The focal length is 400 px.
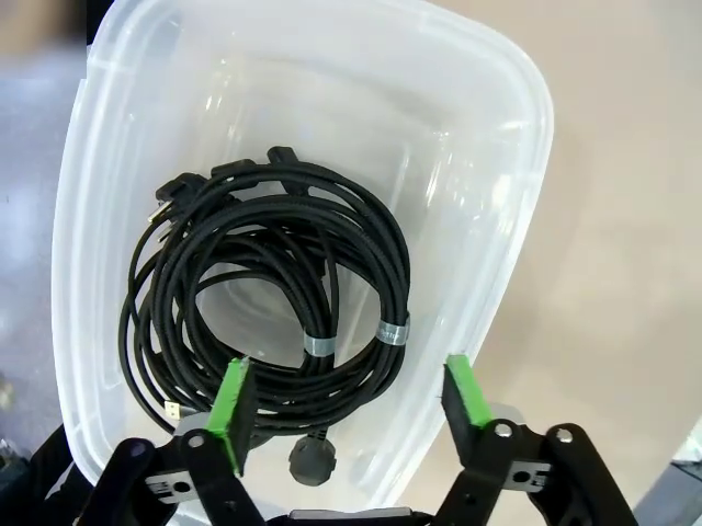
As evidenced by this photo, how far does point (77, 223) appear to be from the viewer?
0.174 m

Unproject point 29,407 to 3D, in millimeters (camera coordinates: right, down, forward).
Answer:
(-1745, 741, 1560)

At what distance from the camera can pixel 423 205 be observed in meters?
0.255

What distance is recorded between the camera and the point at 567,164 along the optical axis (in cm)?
24.7

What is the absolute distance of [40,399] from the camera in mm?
1529

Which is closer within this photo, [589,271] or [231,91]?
[231,91]

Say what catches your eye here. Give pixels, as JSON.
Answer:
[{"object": "clear plastic bin", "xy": [505, 264]}]

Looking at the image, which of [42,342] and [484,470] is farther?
[42,342]

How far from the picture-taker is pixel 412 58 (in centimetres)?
16.9

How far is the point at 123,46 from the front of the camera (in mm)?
146

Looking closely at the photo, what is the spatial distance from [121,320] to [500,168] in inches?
9.06

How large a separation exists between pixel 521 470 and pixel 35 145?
1763 millimetres

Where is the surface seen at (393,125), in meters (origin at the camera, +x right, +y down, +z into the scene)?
(0.028, -0.093, 0.243)

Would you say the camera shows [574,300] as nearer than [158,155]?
No

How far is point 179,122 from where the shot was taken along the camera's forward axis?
229 mm

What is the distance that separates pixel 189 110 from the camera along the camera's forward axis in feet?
0.759

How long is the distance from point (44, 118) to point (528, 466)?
1732 millimetres

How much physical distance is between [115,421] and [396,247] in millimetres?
239
